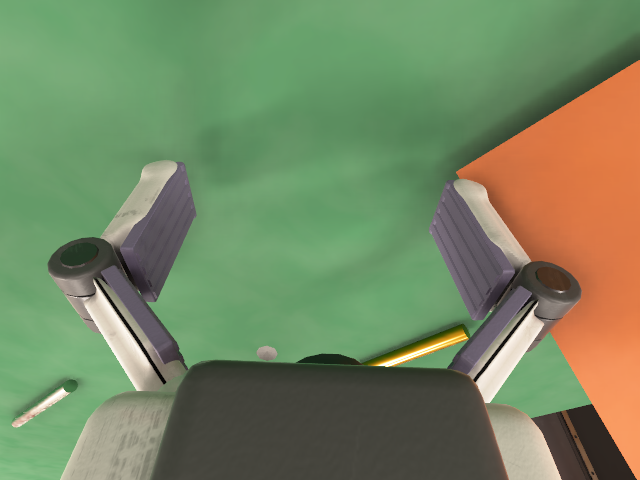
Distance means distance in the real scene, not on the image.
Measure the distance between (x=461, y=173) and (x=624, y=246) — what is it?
0.178 ft

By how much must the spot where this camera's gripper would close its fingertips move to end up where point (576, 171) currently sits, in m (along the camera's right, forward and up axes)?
(0.083, -0.021, 0.005)

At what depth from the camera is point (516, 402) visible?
12.18 inches

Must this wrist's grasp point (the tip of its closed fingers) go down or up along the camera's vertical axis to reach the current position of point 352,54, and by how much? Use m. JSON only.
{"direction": "up", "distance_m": 0.043}

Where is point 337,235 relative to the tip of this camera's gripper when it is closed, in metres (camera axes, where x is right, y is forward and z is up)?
(0.009, 0.035, -0.015)

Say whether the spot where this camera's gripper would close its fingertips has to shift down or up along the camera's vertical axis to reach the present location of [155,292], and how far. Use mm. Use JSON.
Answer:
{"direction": "down", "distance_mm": 33}

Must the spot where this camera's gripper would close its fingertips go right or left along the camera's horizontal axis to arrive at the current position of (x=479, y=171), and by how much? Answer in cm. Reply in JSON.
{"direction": "right", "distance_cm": 5.9}

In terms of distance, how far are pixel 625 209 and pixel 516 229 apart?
1.15 inches

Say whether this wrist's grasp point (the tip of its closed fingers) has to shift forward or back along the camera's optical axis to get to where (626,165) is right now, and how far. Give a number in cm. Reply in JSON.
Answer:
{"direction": "back", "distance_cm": 2.8}

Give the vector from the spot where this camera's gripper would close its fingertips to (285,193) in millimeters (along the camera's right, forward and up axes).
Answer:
(-15, 18, 3)

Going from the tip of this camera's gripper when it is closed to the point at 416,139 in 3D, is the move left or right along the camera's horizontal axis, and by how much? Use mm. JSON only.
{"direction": "right", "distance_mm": 37}

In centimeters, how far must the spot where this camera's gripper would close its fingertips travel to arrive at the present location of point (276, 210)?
3.1

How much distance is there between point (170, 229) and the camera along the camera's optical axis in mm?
117

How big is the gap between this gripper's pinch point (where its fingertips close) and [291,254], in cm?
5.3

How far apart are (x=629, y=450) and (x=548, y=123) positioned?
0.102 m

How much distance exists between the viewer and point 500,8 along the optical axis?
4.14 inches

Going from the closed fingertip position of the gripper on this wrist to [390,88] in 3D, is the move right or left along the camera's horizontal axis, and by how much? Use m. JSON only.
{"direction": "right", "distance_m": 0.025}

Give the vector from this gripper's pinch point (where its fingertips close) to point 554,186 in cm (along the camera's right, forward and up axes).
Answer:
(7.8, -1.8, 0.1)

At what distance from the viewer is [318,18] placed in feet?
0.352

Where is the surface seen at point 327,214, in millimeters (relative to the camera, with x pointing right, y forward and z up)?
(3, 161, 12)
